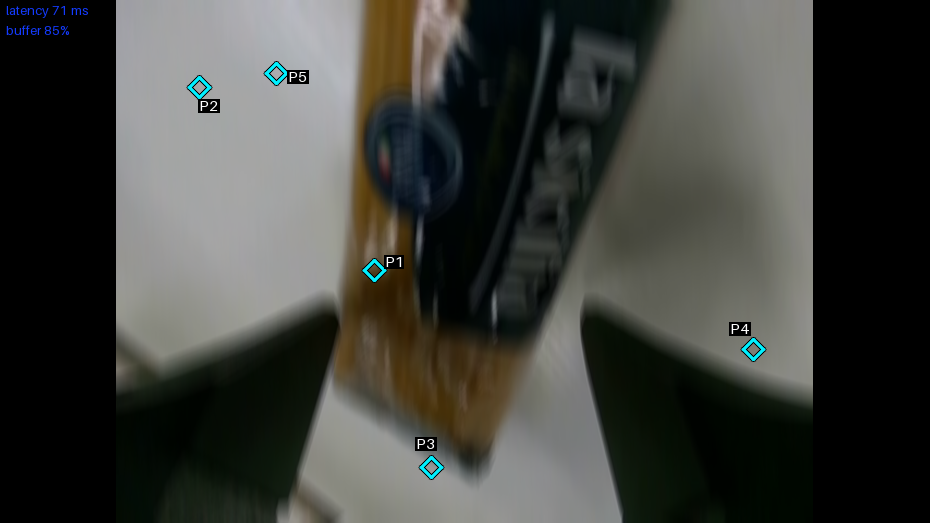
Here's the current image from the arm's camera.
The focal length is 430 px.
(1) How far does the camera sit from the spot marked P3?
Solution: 22.6 cm
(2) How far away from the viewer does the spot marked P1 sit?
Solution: 13.6 cm
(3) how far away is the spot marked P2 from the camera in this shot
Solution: 14.4 cm
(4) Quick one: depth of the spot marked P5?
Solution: 13.7 cm
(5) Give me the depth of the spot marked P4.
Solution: 15.5 cm
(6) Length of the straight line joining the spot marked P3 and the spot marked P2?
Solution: 20.1 cm
